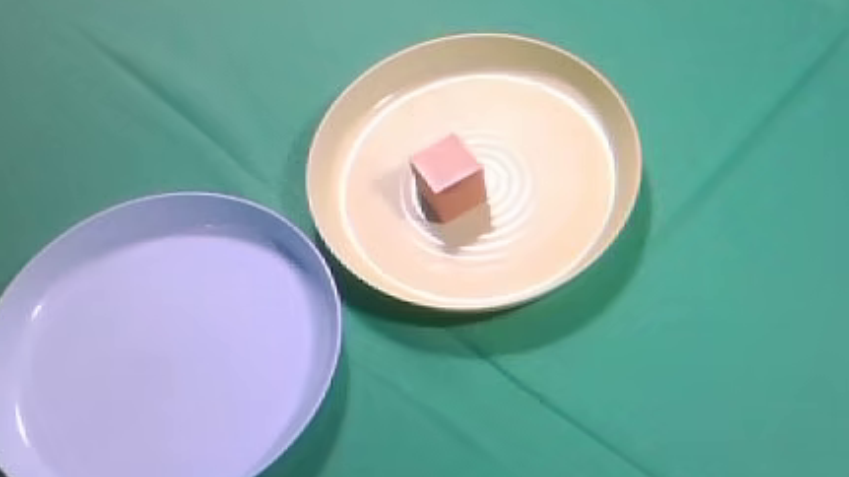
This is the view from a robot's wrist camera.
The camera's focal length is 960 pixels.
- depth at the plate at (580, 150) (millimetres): 559
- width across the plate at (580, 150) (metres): 0.188
